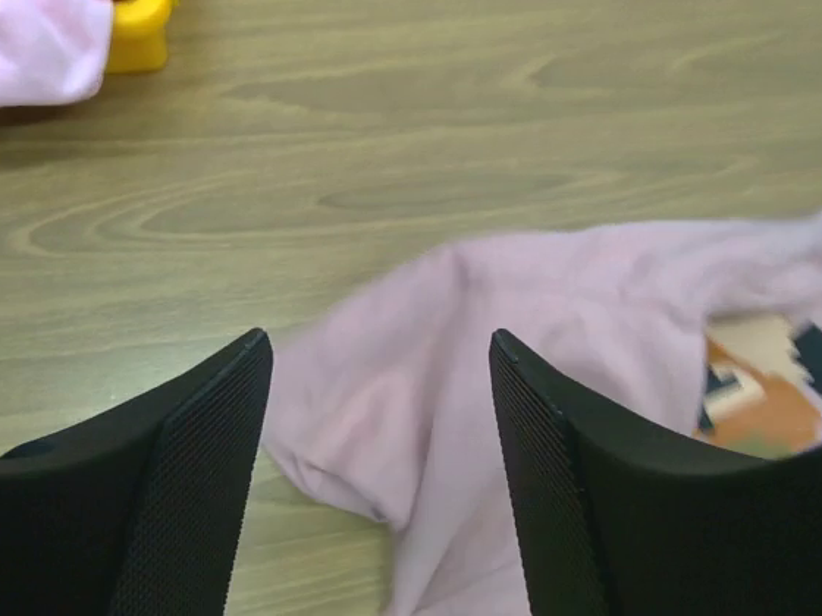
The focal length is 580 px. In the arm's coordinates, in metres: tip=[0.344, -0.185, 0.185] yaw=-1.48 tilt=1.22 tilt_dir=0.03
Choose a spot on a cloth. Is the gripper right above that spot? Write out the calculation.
Cloth: at (379, 426)
Spot straight below the gripper: (344, 408)
Offset right in the picture ≈ 0.017 m
Offset up in the picture ≈ -0.009 m
Picture right, in the arm's axes = (cos(yaw), sin(yaw)) = (cos(-1.48), sin(-1.48)) = (0.091, -0.996)
Picture up, in the arm's axes = (-sin(yaw), cos(yaw)) = (0.996, 0.091)
Move = offset right * picture right + offset up * picture up = 0.017 * (0.091, -0.996) + (-0.009) * (0.996, 0.091) = (-0.007, -0.018) m
Goal = tip + move = (0.344, -0.185) + (-0.007, -0.018) = (0.337, -0.203) m
Distance to move = sqrt((-0.007)^2 + (-0.018)^2) = 0.019 m
Lined up (within 0.02 m)? 0.019 < 0.02, so yes
